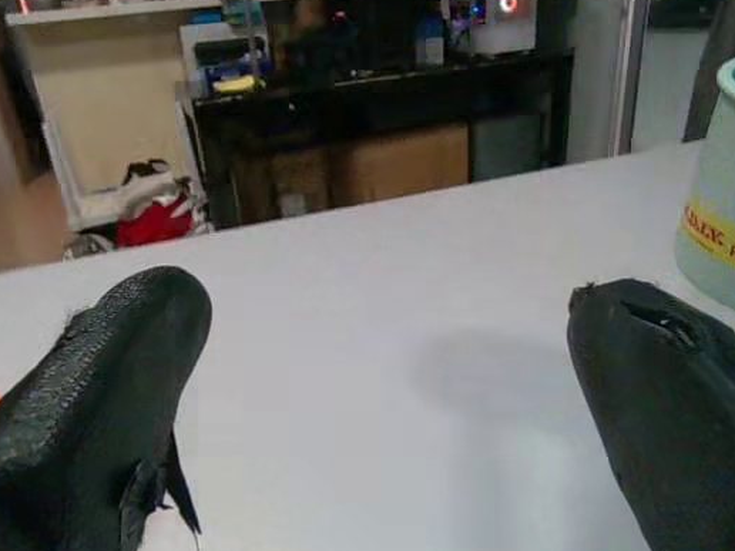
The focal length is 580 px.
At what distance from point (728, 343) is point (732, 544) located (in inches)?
0.87

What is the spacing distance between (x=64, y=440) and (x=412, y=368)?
0.307 meters

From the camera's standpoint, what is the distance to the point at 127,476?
0.067m

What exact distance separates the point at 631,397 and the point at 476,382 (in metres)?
0.258

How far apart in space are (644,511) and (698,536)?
1.2 centimetres

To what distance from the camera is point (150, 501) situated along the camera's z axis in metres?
0.073

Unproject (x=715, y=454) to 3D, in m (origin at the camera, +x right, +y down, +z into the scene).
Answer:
(0.041, 0.021, 0.070)

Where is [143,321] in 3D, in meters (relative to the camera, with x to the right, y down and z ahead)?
(-0.030, 0.006, 0.076)

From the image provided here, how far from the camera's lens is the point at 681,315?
7.4cm

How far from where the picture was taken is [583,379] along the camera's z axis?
0.328 ft

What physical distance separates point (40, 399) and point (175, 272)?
0.137 ft

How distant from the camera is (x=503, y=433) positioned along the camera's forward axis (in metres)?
0.299

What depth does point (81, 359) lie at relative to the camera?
6.6cm

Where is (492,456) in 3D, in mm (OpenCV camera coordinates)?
(60, 87, 286)

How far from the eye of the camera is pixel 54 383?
0.204 feet

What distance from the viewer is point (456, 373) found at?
0.346m

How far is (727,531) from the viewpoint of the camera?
0.068m
